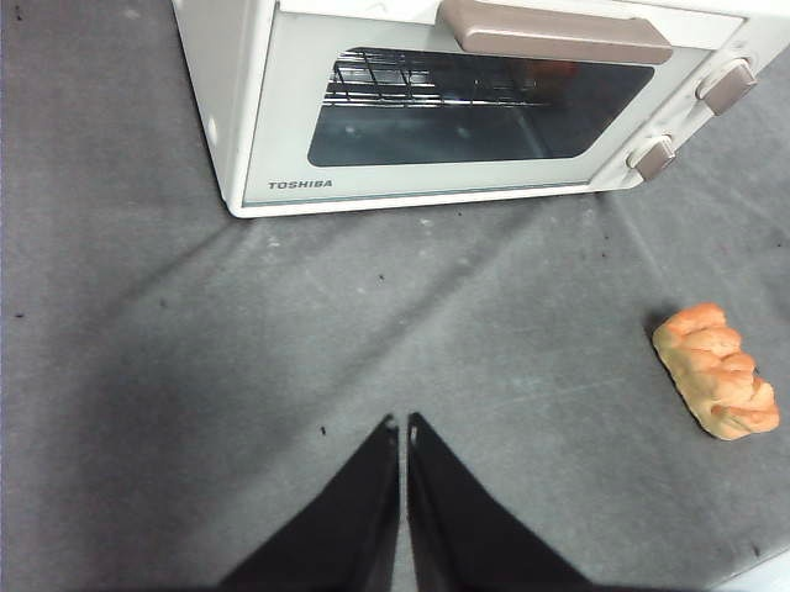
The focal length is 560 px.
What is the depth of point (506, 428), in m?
0.378
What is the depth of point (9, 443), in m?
0.276
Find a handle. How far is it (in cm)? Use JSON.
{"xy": [498, 30], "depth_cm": 25.1}
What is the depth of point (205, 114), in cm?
36.1
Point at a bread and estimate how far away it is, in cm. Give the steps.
Pixel: (731, 401)
Endpoints: (678, 314), (751, 432)
Span in the image = sqrt((751 - 678)^2 + (432 - 314)^2) = 139 px
Real span ≈ 10.1 cm
Distance from the camera = focal length * real span / span in the image = 560 * 10.1 / 139 = 40.7 cm
